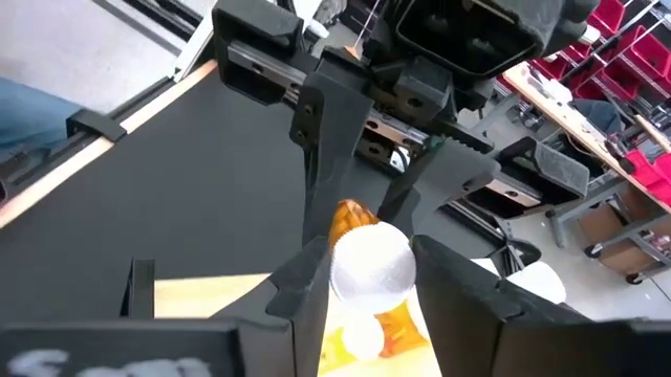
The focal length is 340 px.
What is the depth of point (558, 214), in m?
2.996
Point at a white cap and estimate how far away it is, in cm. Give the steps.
Pixel: (373, 268)
Endpoints: (363, 226), (381, 312)
Apparent size = √((381 − 363)² + (312 − 226)²) = 88 px
Actual size ≈ 2.7 cm
Depth = focal length × actual size ÷ apparent size = 340 × 2.7 ÷ 88 = 10.4 cm
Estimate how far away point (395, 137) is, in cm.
17.3
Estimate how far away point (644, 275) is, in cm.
300.4
